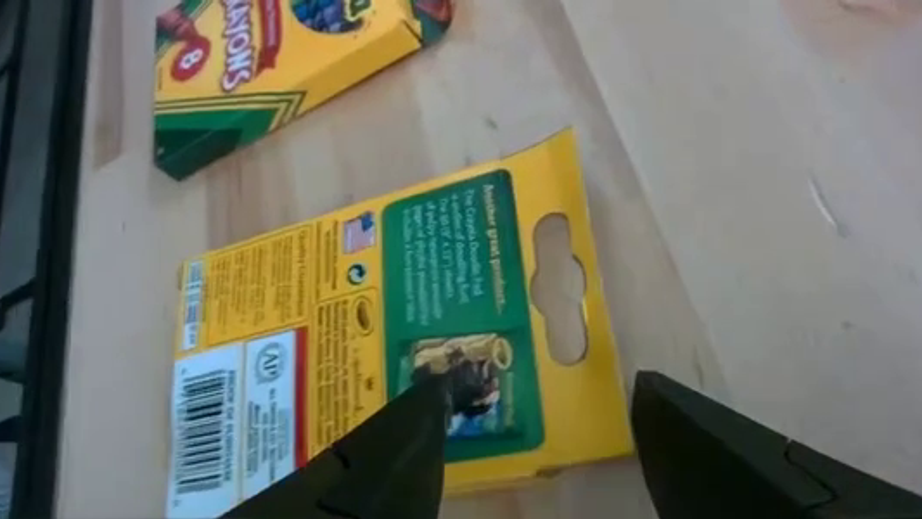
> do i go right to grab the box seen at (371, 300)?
no
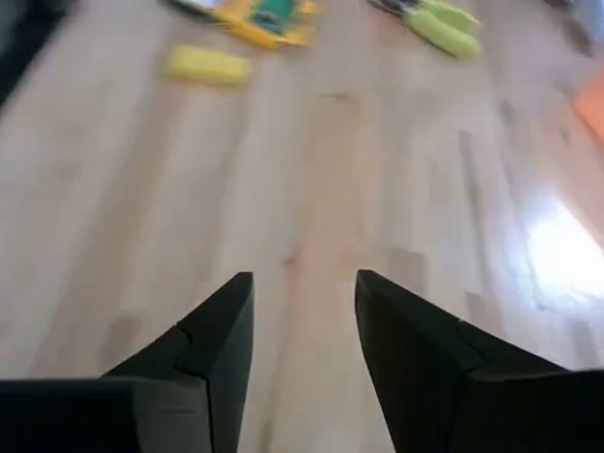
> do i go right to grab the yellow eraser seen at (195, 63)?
no
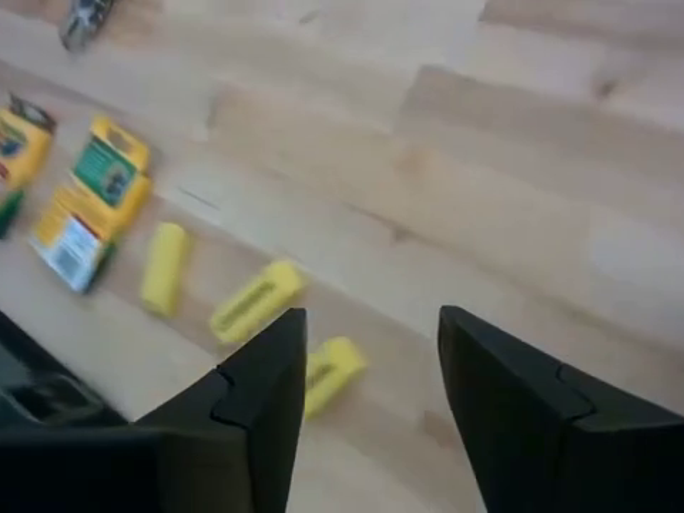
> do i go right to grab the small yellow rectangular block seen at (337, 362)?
no
